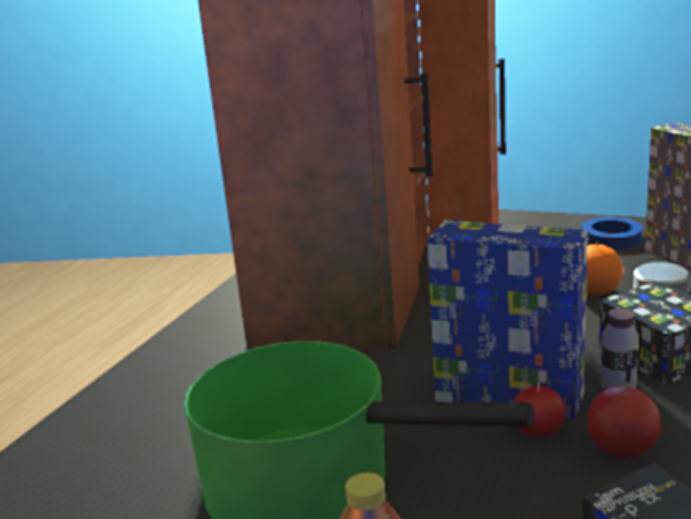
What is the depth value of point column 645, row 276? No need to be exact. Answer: 123 centimeters, roughly.
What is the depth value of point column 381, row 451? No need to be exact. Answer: 87 centimeters, roughly.
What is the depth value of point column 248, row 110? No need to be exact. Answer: 107 centimeters, roughly.
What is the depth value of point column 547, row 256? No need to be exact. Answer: 89 centimeters, roughly.
